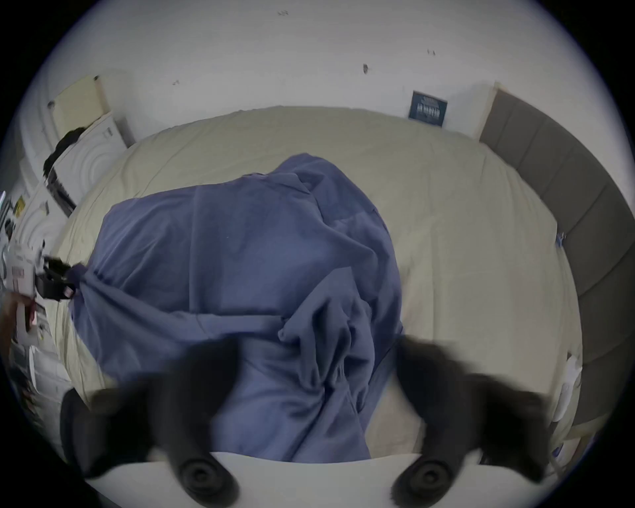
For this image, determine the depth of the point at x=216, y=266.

23.9 cm.

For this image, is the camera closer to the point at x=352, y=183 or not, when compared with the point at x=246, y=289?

No.

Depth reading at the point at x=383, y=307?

18.6 cm.

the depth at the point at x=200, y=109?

68.7 cm.

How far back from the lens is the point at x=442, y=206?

26.4 cm.

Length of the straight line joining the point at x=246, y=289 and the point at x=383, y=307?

16.3 cm.

